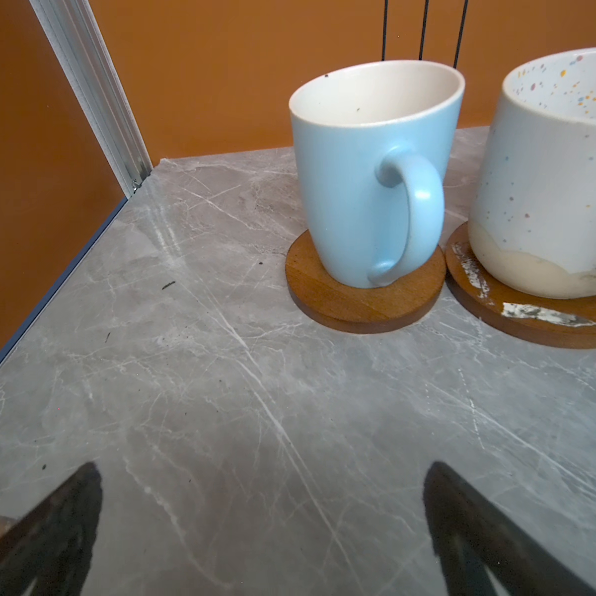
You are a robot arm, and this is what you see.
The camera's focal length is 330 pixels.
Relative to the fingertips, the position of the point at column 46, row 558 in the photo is lower.
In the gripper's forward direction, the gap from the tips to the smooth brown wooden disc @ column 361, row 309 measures 12.1 cm.
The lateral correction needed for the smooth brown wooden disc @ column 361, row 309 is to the right.
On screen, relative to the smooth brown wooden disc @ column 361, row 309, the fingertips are lower.
